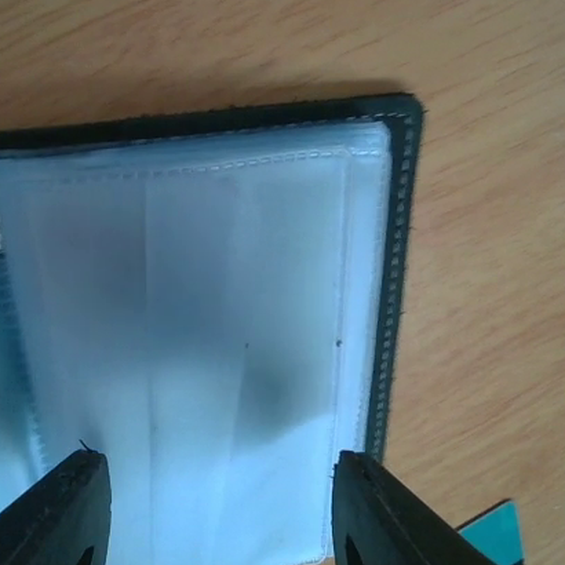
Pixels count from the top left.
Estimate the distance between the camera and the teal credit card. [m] Estimated at 0.178 m.
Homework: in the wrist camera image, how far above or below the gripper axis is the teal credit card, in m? 0.079 m down.
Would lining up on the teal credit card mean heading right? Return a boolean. true
